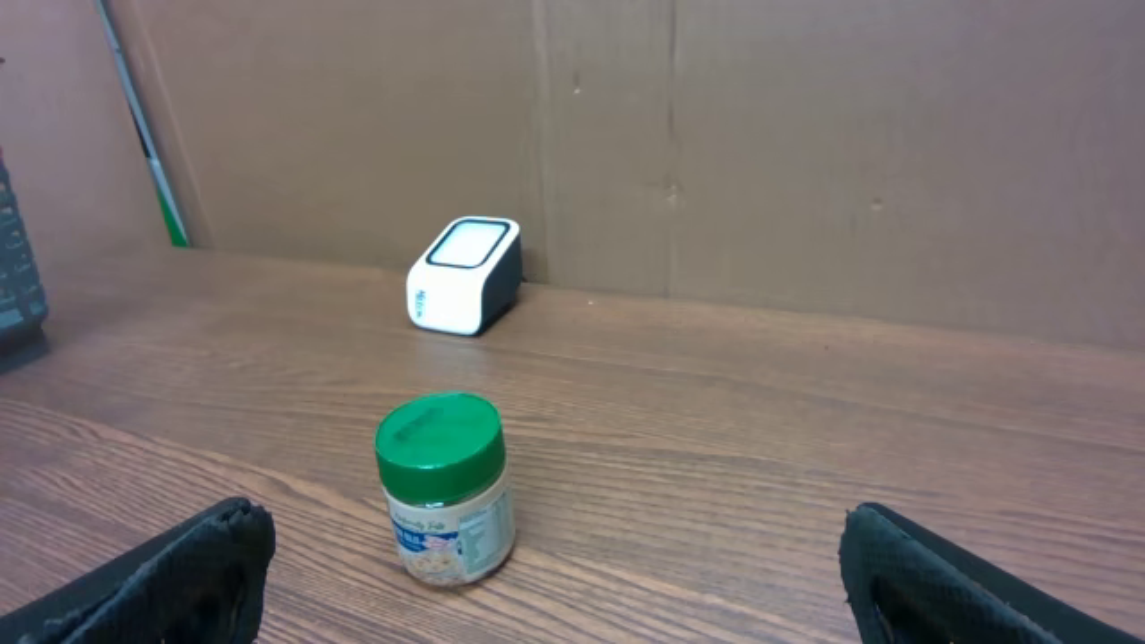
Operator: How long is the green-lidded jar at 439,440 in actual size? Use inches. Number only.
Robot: 3.9
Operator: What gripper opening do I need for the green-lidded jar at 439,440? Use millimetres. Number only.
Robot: 60
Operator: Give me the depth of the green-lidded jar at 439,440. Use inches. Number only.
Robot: 11.5
